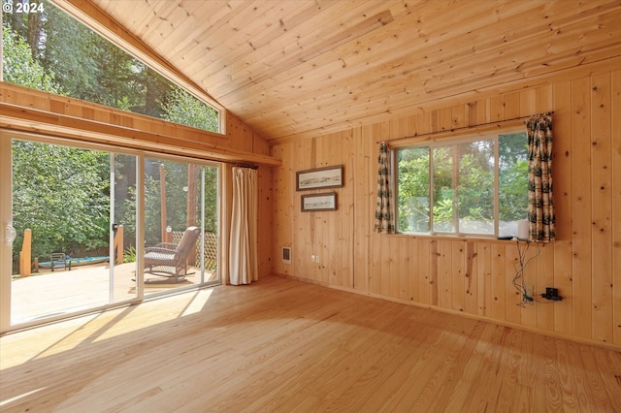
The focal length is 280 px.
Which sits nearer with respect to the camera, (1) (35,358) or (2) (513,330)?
(1) (35,358)

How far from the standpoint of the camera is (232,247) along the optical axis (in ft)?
14.8

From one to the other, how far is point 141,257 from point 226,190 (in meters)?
1.54

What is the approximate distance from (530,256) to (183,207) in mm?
4258

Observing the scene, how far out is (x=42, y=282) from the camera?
320cm

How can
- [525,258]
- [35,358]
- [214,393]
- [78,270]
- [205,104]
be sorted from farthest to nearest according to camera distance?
1. [205,104]
2. [78,270]
3. [525,258]
4. [35,358]
5. [214,393]

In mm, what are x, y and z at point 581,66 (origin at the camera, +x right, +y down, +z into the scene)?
(2356, -1218, 2393)

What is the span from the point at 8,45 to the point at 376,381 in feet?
14.7

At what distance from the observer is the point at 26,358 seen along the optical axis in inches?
87.0

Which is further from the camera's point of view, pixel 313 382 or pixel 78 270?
pixel 78 270

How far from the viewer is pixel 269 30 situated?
2764mm

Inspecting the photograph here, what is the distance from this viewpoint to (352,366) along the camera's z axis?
2.08 meters

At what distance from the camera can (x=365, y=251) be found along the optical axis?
153 inches

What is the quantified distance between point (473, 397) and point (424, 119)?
9.18 feet

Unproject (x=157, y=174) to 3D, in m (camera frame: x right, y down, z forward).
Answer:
(-2.09, -0.44, 3.76)

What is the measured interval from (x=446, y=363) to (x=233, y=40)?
12.0ft

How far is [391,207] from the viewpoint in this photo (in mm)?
3574

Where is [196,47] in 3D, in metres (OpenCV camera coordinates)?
(-1.36, -1.89, 3.28)

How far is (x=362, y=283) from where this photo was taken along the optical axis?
154 inches

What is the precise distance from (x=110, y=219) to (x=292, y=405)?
3.02 m

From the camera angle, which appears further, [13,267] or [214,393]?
[13,267]

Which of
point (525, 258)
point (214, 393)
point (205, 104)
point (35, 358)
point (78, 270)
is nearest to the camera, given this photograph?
point (214, 393)

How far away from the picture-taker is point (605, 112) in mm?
2387
